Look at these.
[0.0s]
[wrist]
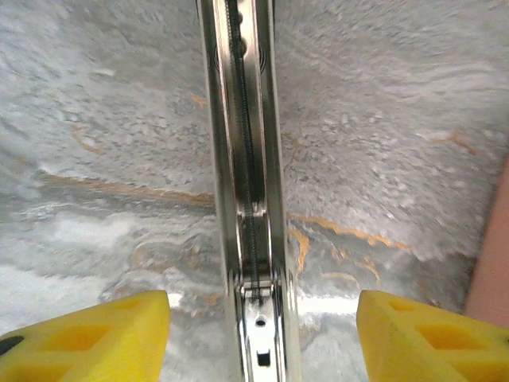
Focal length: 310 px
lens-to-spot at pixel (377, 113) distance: 13 centimeters
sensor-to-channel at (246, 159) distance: 10 centimeters
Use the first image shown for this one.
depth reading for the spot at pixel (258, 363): 12 centimeters
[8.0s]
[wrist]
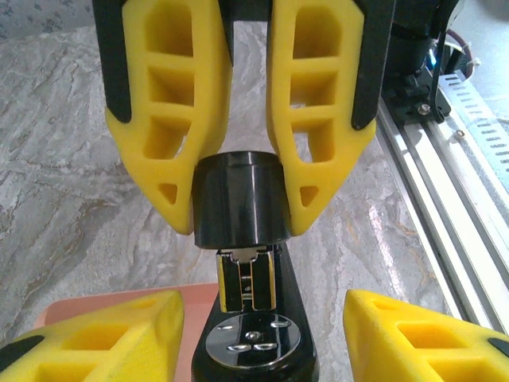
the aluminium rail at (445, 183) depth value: 34 centimeters
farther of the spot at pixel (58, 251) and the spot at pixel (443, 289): the spot at pixel (58, 251)
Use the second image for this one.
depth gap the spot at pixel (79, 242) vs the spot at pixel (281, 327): 26 centimeters
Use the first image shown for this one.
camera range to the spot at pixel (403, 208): 13 centimeters
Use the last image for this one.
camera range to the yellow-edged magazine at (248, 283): 9 centimeters
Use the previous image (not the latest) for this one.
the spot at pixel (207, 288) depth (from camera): 14 centimeters
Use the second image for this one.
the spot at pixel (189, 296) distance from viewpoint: 29 centimeters
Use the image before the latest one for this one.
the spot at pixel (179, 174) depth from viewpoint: 13 centimeters
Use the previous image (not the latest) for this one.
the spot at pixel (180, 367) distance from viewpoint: 15 centimeters
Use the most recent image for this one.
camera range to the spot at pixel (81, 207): 37 centimeters
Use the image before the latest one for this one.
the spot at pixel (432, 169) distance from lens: 13 centimeters
